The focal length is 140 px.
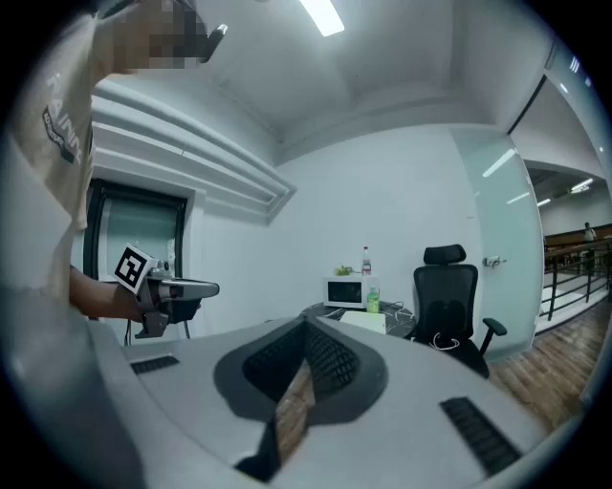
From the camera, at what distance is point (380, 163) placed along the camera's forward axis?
132.5 cm

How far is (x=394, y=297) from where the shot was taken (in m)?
1.197

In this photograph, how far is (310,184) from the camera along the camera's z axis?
1730 millimetres

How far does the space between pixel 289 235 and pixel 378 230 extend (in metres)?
1.054

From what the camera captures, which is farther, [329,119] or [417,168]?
[329,119]

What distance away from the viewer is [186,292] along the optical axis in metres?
0.198

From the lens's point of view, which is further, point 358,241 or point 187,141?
point 358,241

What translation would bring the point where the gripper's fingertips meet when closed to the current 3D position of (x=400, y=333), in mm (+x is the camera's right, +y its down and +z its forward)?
(487, 411, 496)

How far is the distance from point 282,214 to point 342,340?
1.931 meters

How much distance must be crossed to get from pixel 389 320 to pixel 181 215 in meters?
2.057

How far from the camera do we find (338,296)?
1.103 m

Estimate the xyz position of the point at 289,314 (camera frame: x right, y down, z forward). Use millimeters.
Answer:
(-237, 900, 1735)

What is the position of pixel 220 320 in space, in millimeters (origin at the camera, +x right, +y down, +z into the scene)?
(-926, 805, 1290)

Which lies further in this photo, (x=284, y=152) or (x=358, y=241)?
(x=284, y=152)

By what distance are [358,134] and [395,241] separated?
147.4 cm

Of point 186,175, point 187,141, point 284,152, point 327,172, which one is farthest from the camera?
point 284,152

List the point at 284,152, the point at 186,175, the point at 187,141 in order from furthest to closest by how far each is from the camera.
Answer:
1. the point at 284,152
2. the point at 186,175
3. the point at 187,141

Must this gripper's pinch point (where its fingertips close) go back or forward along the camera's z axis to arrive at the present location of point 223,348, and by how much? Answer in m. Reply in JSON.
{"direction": "back", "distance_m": 0.050}

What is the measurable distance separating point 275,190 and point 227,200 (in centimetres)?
63.5

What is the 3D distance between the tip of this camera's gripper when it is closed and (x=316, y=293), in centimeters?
156.1

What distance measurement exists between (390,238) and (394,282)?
1.371 ft

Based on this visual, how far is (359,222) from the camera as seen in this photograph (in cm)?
141.7

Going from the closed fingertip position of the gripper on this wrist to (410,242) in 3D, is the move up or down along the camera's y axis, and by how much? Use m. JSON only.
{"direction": "up", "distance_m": 0.077}

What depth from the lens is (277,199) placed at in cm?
197.5

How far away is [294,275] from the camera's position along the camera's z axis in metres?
1.741

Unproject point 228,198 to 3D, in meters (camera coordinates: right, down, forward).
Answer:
(-0.930, -0.544, 1.516)

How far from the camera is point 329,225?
1572 millimetres
